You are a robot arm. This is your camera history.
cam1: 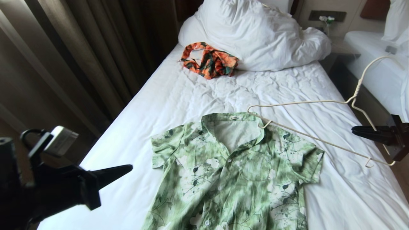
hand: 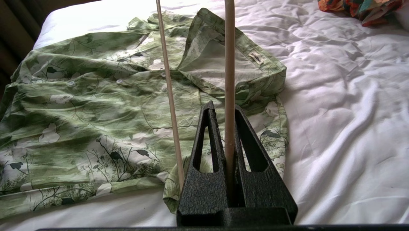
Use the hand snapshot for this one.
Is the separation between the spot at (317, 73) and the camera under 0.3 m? No
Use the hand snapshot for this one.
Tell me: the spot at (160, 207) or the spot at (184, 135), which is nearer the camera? The spot at (160, 207)
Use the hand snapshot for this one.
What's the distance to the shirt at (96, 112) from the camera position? Approx. 0.41 m
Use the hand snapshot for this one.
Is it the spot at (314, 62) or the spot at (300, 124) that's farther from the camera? The spot at (314, 62)
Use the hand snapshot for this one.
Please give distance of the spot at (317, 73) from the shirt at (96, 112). Approx. 0.49 m
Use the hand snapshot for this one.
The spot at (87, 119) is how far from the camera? Approx. 0.40 m
